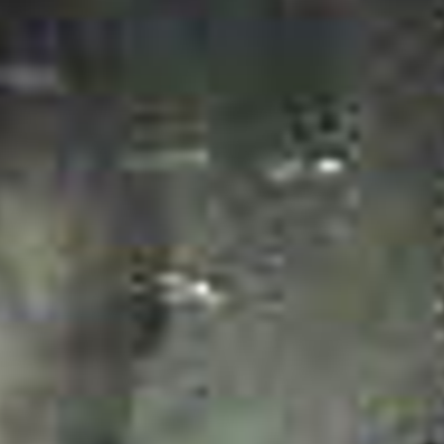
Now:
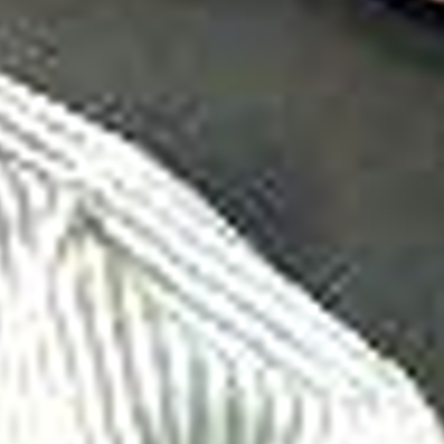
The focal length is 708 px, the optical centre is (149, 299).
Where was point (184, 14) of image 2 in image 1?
out of view
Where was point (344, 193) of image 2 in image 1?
out of view
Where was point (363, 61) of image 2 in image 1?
out of view
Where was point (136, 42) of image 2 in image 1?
out of view
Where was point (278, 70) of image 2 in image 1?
out of view
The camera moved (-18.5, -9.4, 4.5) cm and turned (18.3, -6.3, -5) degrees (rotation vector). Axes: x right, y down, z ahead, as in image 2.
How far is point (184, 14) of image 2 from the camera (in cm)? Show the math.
Match in image 1: out of view, so can't triangulate
Estimated depth ≈ 36.4 cm
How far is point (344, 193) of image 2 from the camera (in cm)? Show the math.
Match in image 1: out of view, so can't triangulate
Estimated depth ≈ 34.5 cm
